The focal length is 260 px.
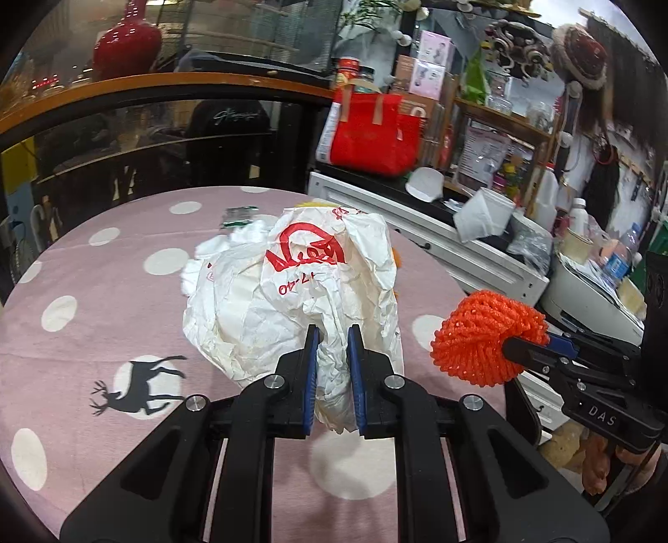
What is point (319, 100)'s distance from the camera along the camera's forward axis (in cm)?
70.8

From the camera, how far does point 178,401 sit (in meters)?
0.165

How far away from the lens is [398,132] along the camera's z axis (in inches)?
25.58

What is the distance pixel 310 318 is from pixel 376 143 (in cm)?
69.1

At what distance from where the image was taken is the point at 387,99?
23.75 inches

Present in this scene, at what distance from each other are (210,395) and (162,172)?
123.9 centimetres

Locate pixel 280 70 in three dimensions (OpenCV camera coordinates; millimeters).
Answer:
(-162, -593, 581)

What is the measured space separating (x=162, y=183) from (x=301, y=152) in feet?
2.430

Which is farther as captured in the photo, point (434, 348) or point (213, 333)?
point (434, 348)

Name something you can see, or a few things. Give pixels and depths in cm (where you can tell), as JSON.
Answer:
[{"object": "crumpled white paper bag", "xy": [292, 292], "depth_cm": 12.6}, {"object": "pink dotted table", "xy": [104, 292]}]

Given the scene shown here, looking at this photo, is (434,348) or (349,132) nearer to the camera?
(434,348)

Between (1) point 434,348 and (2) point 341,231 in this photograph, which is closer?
(2) point 341,231

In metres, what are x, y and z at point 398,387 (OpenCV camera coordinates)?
(0.020, 0.036, 0.072)

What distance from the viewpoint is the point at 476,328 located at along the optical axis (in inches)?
6.36

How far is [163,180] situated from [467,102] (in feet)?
4.332

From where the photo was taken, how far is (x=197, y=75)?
1.172 ft

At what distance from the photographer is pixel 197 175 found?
112.8 cm

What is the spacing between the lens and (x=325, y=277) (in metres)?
0.129
